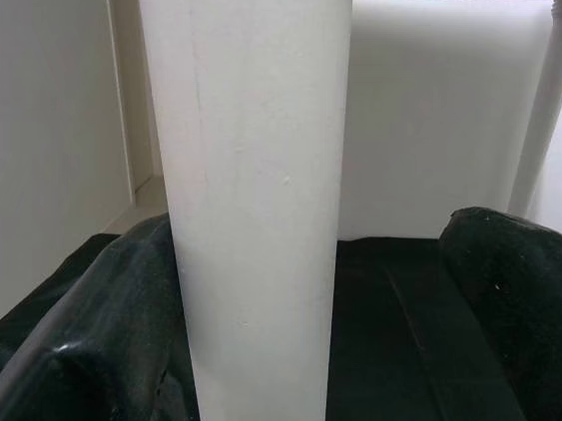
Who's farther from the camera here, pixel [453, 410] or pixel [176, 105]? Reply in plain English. When pixel [453, 410] and pixel [176, 105] are compared by camera distance, the farther is pixel [453, 410].
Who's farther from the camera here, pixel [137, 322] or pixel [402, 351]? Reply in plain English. When pixel [137, 322] and pixel [402, 351] are compared by camera distance, the farther is pixel [402, 351].
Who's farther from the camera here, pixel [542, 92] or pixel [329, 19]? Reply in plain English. When pixel [542, 92] and pixel [329, 19] are compared by camera distance, the farther is pixel [542, 92].
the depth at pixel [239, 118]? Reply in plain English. From the viewpoint of this photo, pixel [239, 118] is 6.7 centimeters away.
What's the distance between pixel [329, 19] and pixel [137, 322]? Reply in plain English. Between pixel [329, 19] and pixel [137, 322], the distance is 5.8 centimeters.
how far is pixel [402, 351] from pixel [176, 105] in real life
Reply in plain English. A string stretched from pixel [176, 105] to pixel [402, 351] would measure 39.1 centimeters.
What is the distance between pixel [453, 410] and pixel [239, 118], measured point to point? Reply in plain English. The estimated distance from pixel [239, 118] to pixel [453, 410] is 35.9 centimeters.
